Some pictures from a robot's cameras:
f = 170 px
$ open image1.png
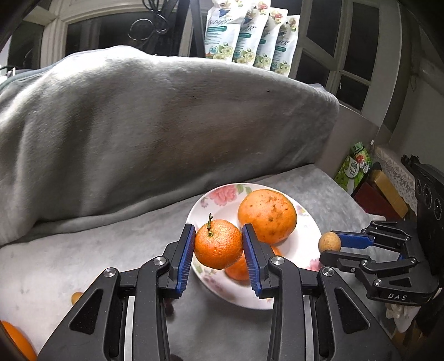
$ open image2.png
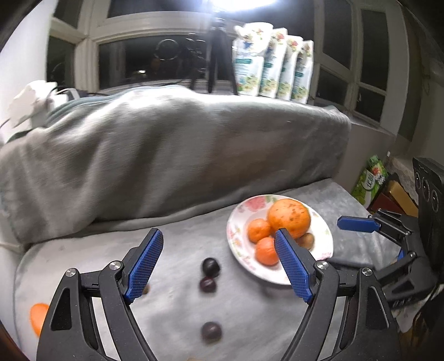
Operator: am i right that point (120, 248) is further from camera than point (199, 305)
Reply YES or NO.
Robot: YES
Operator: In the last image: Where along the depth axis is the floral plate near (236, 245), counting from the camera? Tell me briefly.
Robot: 228mm.
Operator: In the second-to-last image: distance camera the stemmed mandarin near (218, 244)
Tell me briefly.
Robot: Close to 106mm.
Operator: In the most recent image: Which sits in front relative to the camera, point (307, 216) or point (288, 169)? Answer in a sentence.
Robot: Point (307, 216) is in front.
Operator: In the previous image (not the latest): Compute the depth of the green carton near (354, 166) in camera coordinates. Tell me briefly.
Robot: 559mm or so.
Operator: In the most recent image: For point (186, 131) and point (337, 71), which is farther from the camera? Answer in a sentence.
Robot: It would be point (337, 71).
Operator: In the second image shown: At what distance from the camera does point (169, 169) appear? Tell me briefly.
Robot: Roughly 243mm from the viewpoint.
